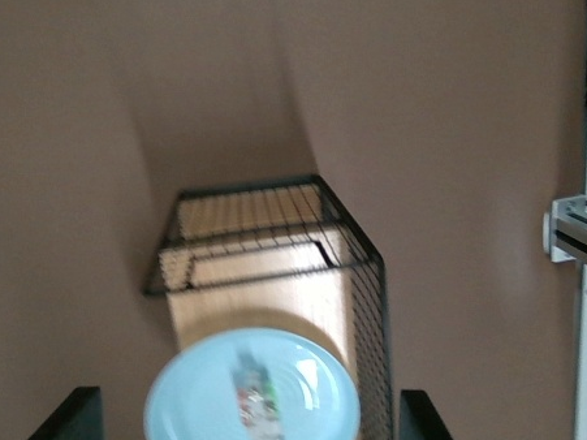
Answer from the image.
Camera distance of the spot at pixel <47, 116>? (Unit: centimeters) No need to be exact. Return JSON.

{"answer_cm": 51}

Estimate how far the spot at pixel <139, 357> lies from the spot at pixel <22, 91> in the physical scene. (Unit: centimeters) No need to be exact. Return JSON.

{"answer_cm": 32}

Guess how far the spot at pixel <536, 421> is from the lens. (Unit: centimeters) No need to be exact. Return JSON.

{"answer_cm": 70}

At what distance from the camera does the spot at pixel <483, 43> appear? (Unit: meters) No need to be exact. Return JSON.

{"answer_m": 0.54}

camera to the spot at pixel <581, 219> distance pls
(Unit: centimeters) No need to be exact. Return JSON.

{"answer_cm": 59}

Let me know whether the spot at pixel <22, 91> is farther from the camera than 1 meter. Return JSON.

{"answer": false}

